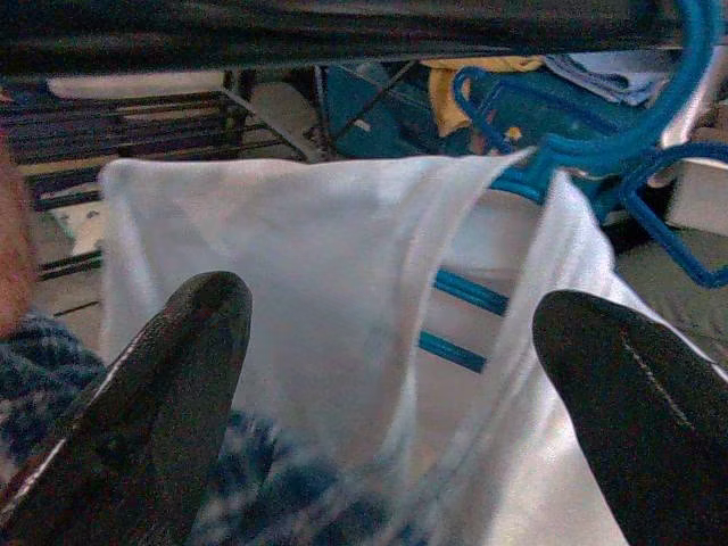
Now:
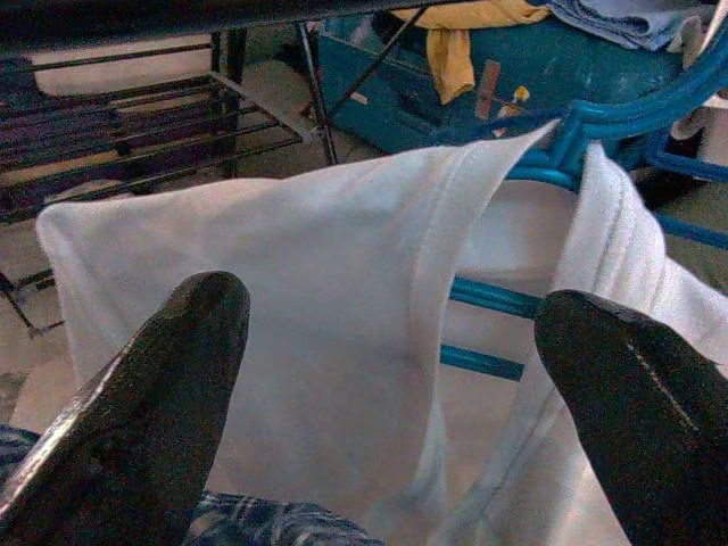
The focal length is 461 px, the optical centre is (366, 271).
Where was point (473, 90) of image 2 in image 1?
[470, 126]
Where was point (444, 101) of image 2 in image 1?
[441, 134]
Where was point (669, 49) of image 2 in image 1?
[647, 105]
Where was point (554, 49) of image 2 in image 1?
[545, 96]
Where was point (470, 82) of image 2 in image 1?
[467, 119]
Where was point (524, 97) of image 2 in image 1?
[516, 136]
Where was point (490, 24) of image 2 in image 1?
[490, 69]
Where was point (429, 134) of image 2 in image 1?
hidden
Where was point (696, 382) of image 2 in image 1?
on the gripper
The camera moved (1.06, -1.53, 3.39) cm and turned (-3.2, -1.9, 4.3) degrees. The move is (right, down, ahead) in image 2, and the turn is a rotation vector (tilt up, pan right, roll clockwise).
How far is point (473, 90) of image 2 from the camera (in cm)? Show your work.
Match in image 1: (470, 126)
Lens distortion: small
Corrected for the turn = (470, 126) rotated by (3.2, 1.9, -4.3) degrees = (476, 88)
Shift in x = 476 − 473 = 3 px, too small to triangulate
Depth ≈ 65.9 cm
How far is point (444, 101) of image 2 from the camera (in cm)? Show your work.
Match in image 1: (441, 134)
Lens distortion: small
Corrected for the turn = (441, 134) rotated by (3.2, 1.9, -4.3) degrees = (447, 99)
Shift in x = 447 − 444 = 3 px, too small to triangulate
Depth ≈ 68.7 cm
